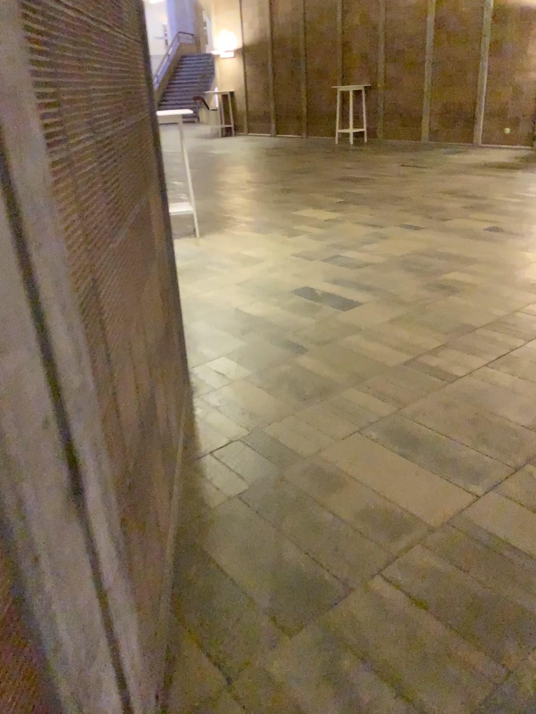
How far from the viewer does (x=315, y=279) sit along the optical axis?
14.8 ft

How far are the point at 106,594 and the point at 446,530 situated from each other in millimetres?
1294

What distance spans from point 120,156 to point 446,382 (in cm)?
195

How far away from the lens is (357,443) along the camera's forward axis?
2.52m

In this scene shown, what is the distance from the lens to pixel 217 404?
2.88 meters

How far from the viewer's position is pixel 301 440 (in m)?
2.56

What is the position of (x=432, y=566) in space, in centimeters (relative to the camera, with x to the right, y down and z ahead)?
(52, 68, 187)

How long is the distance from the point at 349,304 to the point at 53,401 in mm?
3248

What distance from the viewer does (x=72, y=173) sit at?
3.63 ft

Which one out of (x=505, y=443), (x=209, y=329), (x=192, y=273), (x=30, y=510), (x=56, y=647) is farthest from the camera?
(x=192, y=273)

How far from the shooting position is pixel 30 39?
0.94 metres

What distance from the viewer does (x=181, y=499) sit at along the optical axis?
223 cm

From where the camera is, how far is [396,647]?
1.61 m

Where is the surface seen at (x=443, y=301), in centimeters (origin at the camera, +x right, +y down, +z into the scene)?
(119, -32, 398)

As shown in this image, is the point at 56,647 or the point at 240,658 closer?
the point at 56,647

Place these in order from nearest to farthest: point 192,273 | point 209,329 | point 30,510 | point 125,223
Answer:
point 30,510
point 125,223
point 209,329
point 192,273

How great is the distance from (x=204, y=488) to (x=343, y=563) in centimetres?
65

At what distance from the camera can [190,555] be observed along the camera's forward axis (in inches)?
77.1

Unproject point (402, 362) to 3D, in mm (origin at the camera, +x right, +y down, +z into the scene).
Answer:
(728, 72, 3189)

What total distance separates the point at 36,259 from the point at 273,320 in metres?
3.00

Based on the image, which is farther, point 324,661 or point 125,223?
point 125,223

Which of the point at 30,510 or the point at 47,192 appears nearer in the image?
the point at 30,510

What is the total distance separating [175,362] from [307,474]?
0.68 m
